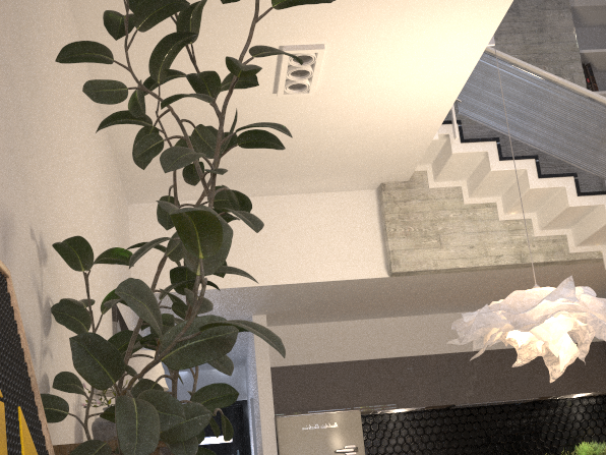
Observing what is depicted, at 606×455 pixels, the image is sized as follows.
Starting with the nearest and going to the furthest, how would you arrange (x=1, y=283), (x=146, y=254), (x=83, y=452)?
(x=83, y=452) → (x=1, y=283) → (x=146, y=254)

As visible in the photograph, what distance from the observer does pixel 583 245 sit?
26.1ft

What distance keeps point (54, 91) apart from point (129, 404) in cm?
233

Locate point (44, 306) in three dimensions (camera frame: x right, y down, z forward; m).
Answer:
(-1.00, 0.31, 3.45)

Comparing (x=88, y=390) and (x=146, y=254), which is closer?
(x=88, y=390)

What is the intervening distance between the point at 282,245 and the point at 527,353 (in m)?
3.02

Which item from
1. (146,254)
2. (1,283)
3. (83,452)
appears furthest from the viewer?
(146,254)

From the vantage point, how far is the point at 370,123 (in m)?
6.73

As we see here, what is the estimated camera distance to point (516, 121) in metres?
7.32

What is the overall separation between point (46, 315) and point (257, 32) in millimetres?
2441

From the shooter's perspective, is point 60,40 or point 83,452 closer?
point 83,452

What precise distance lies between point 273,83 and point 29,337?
320 centimetres

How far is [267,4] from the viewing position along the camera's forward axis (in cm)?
500

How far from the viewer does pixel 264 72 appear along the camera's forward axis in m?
5.78

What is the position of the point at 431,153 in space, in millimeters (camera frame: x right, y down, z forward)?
(1112, -641, 7817)

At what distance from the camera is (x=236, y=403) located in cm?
1212

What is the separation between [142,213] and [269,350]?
242 centimetres

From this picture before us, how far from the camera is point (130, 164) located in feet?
23.1

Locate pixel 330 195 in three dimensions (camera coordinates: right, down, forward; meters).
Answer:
(0.25, -0.28, 8.13)

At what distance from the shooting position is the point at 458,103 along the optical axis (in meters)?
7.32

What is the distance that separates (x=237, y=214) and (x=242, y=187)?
5.41 metres

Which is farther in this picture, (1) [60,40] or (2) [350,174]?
(2) [350,174]

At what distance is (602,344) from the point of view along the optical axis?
9.53 m
